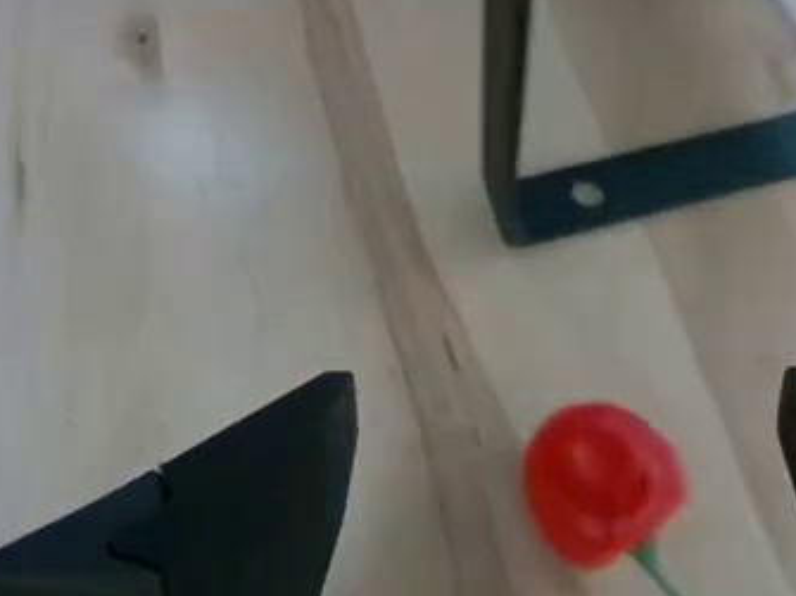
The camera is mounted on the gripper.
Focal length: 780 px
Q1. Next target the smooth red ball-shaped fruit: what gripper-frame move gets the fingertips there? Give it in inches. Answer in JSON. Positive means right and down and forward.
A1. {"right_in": 0.1, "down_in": 0.5, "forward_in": 0.3}

